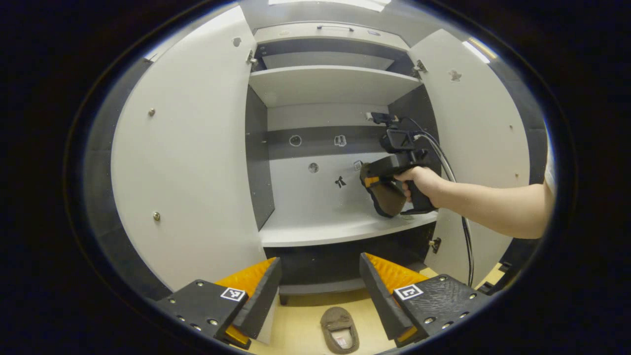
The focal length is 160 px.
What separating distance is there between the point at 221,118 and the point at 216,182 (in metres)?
0.112

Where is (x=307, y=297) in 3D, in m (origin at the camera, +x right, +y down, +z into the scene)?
(-0.027, 0.446, 0.379)

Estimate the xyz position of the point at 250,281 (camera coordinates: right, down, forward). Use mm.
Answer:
(-51, 91, 91)

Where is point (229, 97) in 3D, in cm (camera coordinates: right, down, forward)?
(-14.8, -15.9, 20.8)

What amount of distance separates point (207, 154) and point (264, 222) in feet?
0.996

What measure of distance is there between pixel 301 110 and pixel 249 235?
1.635 feet

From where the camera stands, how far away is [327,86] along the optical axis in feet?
1.340

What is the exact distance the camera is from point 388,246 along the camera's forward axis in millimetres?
525

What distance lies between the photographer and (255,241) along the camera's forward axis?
0.287m

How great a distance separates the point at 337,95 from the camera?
478 millimetres

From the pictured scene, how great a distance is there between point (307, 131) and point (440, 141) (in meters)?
0.439

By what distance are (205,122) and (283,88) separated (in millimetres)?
342

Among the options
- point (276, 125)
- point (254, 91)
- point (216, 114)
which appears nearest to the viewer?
point (216, 114)

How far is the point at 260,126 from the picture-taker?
44.6cm

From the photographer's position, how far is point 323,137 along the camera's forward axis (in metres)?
0.548

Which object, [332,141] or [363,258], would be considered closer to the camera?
[363,258]

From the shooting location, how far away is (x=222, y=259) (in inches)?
6.34

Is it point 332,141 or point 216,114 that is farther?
point 332,141

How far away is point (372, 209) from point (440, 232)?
237 millimetres

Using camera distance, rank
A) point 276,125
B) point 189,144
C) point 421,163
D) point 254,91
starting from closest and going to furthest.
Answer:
point 189,144
point 421,163
point 254,91
point 276,125

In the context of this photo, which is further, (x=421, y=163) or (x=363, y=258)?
(x=421, y=163)

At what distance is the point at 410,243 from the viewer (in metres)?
0.459

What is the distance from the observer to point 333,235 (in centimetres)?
32.5
